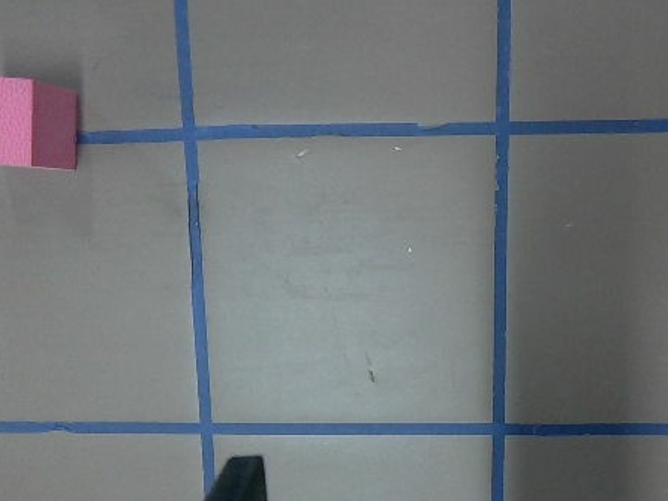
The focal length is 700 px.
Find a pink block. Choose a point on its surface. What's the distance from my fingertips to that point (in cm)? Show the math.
Where the fingertips would meet: pixel (476, 466), depth ≈ 15.9 cm
Pink block: pixel (9, 122), depth ≈ 48.5 cm
Forward = object depth − fingertip depth = 48.5 − 15.9 = 32.6 cm
Right of the fingertips ≈ -30.0 cm
Down from the fingertips ≈ -15.9 cm
Straight-line distance = √(forward² + right² + down²) = √(32.6² + (-30.0)² + (-15.9)²) = 47.1 cm
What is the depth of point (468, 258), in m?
0.547
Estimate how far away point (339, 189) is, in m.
0.542
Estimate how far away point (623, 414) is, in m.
0.562
